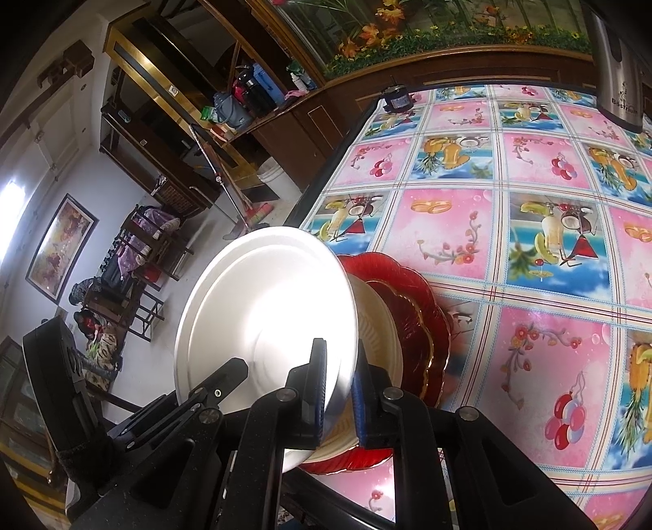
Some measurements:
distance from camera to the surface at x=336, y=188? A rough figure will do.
41 centimeters

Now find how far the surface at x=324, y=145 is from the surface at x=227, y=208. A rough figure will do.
187 centimeters

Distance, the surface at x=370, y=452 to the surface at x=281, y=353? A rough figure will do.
10 centimeters

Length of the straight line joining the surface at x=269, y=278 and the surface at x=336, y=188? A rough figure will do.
29 centimeters

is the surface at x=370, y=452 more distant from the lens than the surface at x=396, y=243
no

